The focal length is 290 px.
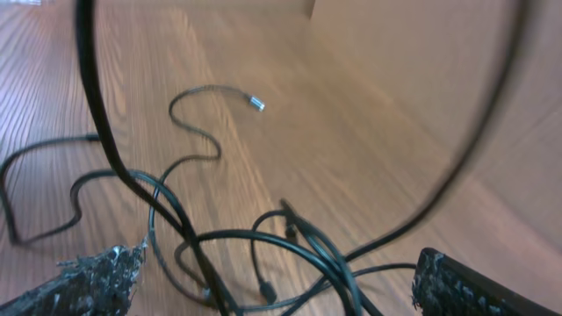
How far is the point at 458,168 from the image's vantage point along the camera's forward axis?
504 mm

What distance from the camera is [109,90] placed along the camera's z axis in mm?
480

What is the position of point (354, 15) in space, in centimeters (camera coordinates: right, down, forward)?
(19.4, -36.3, 72.9)

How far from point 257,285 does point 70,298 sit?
0.847 ft

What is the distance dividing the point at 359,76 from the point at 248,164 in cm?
41.2

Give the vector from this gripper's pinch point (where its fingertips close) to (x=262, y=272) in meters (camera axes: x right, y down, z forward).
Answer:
(-0.017, 0.092, 0.216)

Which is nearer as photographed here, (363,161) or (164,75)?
(363,161)

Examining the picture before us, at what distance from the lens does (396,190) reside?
1.432 ft

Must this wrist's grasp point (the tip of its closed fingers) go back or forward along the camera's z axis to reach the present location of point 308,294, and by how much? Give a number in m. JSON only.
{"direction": "forward", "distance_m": 0.206}

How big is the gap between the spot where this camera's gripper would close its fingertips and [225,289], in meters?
0.229

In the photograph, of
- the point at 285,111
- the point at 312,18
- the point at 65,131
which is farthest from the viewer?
the point at 312,18

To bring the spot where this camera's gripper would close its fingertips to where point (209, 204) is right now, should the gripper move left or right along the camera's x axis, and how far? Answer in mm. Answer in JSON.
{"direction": "left", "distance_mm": 87}

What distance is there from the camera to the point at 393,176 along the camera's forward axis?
456 millimetres

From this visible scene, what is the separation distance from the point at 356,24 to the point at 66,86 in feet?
2.122

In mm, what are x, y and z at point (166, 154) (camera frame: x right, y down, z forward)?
(-160, -3, 405)

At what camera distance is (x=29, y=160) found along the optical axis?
0.358m

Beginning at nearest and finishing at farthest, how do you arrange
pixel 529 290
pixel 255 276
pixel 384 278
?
pixel 255 276
pixel 384 278
pixel 529 290

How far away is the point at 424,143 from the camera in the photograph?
537 mm

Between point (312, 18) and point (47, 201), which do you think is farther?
point (312, 18)

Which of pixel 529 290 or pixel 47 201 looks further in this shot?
pixel 529 290

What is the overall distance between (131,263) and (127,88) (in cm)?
48.2

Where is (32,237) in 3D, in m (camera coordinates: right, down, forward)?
(-0.257, 0.084, 0.294)

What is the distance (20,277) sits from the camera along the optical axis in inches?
10.51

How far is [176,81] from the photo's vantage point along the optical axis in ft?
1.758

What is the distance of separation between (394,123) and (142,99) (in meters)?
0.471

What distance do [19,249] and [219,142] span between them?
257mm

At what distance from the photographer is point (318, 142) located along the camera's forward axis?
483mm
